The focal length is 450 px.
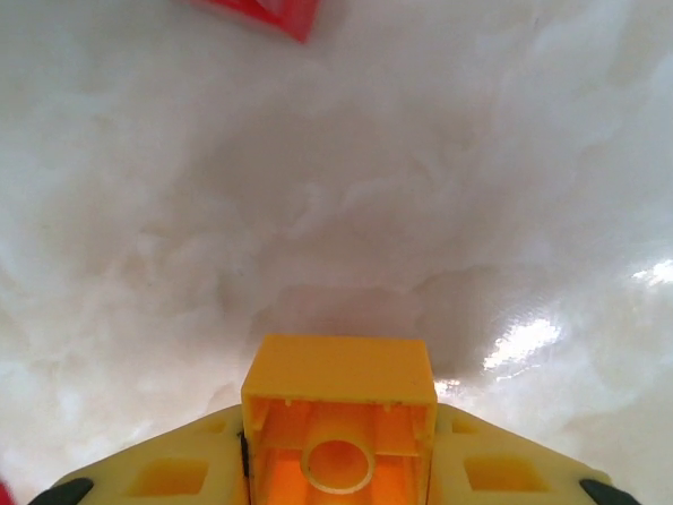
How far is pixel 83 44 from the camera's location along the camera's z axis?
0.09 metres

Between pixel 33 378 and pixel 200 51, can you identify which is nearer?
pixel 200 51

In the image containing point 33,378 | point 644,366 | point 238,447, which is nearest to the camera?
point 238,447

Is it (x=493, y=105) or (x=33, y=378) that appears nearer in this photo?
(x=493, y=105)

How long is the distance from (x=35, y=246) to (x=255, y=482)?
84 millimetres

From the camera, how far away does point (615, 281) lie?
0.09 m

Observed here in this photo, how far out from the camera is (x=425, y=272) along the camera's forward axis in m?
0.10

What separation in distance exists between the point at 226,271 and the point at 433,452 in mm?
59

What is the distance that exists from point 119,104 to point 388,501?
0.10 meters

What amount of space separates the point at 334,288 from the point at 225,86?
1.91 inches

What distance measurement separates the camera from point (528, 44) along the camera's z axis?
83mm

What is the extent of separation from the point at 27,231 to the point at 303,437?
0.277 ft

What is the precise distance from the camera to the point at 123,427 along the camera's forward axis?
120mm

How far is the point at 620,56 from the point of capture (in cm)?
8.2

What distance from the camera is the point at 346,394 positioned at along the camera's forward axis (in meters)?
0.07

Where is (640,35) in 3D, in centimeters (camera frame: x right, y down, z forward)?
(5.5, -3.9, 8.1)

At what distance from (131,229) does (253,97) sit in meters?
0.04

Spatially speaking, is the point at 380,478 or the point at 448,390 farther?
the point at 448,390

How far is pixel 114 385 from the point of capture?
11.7 cm

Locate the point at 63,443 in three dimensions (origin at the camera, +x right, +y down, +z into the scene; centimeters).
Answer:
(-7.8, 5.5, 12.5)

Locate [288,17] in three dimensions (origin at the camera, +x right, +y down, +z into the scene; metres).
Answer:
(-0.007, -0.037, 0.070)

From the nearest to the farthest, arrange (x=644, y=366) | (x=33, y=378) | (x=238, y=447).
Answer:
(x=238, y=447) → (x=644, y=366) → (x=33, y=378)

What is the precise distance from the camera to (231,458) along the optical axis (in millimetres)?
69
